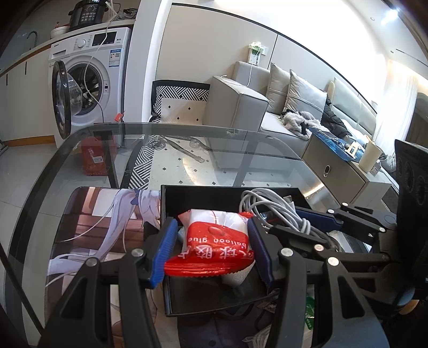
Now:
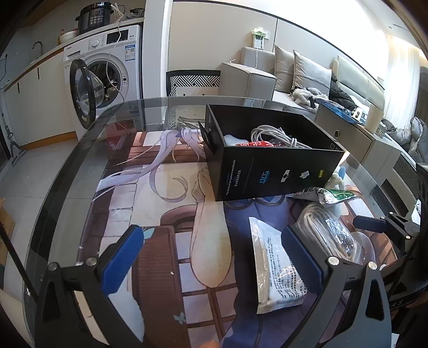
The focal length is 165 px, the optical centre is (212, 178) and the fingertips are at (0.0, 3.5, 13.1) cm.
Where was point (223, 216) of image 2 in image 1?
[176, 333]
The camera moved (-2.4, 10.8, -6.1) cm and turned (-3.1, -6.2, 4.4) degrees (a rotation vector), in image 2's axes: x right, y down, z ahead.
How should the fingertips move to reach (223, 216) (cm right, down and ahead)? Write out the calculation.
Same point in image 1: (176, 333)
Lens distortion: too large to triangulate
Estimated depth: about 17.6 cm
Right of the camera = (x - centre x) * depth / focal length = (223 - 212) * 17.6 / 165 = 1.2 cm
Down from the camera = (y - centre y) * depth / focal length = (216 - 178) * 17.6 / 165 = 4.1 cm
Offset = (right, down, depth) - fingertips = (1.2, 4.1, 17.6) - (0.0, 3.5, 13.1) = (1.2, 0.6, 4.5) cm
Between the fingers? no
